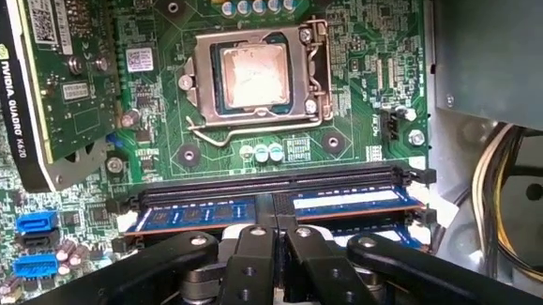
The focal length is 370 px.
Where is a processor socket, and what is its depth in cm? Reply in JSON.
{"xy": [254, 78], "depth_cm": 18.3}
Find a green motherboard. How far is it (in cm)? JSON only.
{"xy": [154, 12], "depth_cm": 18.4}
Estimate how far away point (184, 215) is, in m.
0.18
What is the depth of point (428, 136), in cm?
20.2
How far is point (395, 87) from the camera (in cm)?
19.0
